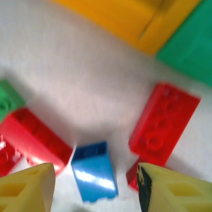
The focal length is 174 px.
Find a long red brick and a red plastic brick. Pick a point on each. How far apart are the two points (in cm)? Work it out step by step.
Long red brick: pixel (35, 138), depth: about 14.0 cm
Red plastic brick: pixel (164, 125), depth: about 14.1 cm
Gap across the image: about 10.5 cm
Depth gap = 14.1 - 14.0 = 0.1 cm
Straight-line distance = sqrt(gap across the image^2 + depth gap^2) = sqrt(10.5^2 + 0.1^2) = 10.5 cm
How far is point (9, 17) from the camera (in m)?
0.155
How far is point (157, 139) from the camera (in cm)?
14.3
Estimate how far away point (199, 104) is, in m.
0.158
